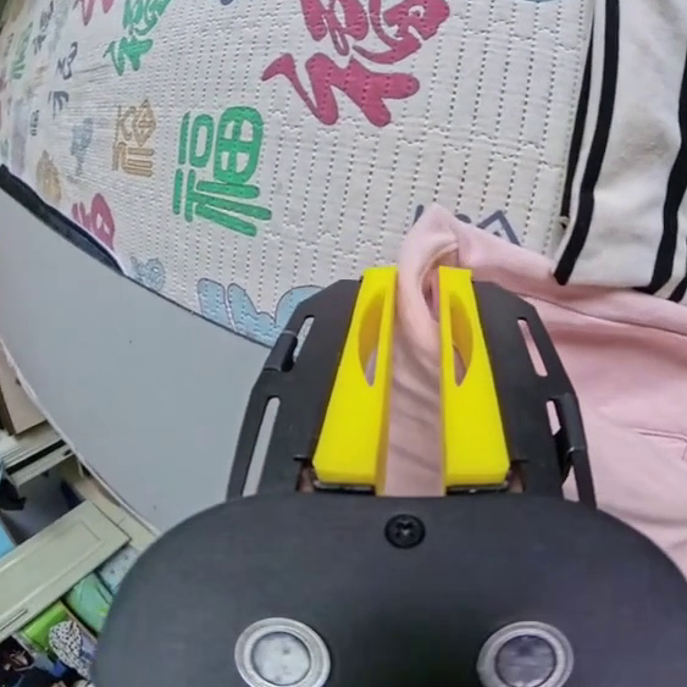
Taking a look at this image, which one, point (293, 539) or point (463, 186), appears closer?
point (293, 539)

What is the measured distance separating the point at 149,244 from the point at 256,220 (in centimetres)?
18.3

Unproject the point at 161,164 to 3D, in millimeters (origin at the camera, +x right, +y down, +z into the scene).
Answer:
(-224, -192, 341)

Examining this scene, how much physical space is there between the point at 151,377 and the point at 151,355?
33 millimetres

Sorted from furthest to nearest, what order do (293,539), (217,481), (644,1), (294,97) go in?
1. (217,481)
2. (294,97)
3. (644,1)
4. (293,539)

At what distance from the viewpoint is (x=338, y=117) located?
244mm

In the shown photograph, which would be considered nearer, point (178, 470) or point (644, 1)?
point (644, 1)

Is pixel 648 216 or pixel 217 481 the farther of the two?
pixel 217 481

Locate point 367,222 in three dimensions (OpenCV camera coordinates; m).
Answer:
(0.018, -0.098, 0.268)

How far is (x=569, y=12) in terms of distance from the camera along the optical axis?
0.450 feet

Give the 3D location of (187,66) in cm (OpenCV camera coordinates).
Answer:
(-19.3, -28.6, 28.1)

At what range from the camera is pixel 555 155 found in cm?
19.1

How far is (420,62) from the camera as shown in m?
0.201

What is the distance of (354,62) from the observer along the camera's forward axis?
0.220 meters

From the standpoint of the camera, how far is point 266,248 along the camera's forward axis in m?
0.317

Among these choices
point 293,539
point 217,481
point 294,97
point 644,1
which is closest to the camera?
point 293,539

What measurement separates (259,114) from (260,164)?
49 millimetres

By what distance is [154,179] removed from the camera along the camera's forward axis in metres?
0.354

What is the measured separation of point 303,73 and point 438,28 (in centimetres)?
12.6

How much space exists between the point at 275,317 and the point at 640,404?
341 millimetres

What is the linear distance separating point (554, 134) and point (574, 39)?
0.086 metres

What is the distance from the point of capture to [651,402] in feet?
0.686

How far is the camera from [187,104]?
29.8 cm
